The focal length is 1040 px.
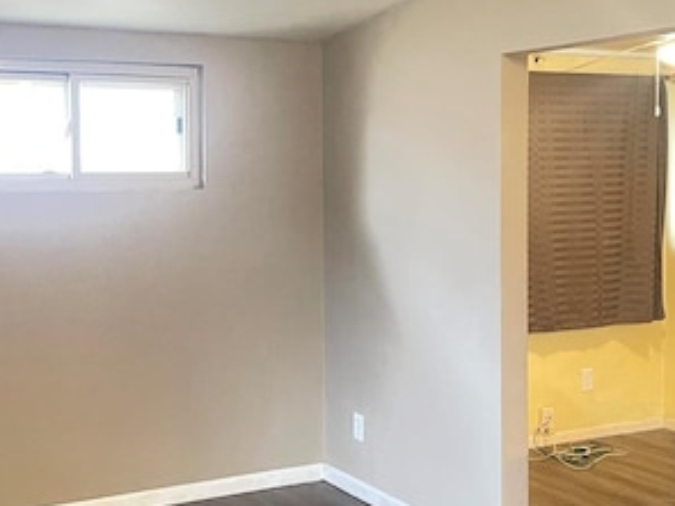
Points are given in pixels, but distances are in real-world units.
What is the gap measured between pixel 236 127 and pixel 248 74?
0.24 meters

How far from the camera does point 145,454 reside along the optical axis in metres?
4.57

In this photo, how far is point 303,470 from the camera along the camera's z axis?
16.3 feet

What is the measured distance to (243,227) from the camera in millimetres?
4734

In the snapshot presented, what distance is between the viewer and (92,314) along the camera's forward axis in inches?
173

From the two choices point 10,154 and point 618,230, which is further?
point 618,230

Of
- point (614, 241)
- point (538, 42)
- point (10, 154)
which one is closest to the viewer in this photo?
point (538, 42)

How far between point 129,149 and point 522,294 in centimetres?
184

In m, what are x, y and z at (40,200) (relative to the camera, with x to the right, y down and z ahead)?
(-1.23, -0.22, 4.27)

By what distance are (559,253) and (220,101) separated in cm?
203

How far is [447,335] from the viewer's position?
13.4 feet

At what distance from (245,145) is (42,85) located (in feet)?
3.06

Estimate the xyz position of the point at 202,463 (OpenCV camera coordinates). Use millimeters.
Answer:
(-607, 943, 4707)

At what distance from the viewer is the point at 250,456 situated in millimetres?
4828

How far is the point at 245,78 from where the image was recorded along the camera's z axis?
469cm

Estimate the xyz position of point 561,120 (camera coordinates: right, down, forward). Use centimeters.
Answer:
(117, -70, 545)

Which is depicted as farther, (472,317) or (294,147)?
(294,147)

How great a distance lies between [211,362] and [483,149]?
165 cm

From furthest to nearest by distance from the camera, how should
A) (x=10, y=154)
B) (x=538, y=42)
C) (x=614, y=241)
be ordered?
(x=614, y=241) → (x=10, y=154) → (x=538, y=42)

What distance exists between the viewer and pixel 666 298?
6050 mm

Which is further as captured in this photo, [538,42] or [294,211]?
[294,211]

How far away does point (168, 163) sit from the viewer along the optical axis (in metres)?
4.61

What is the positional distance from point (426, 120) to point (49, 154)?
1590mm
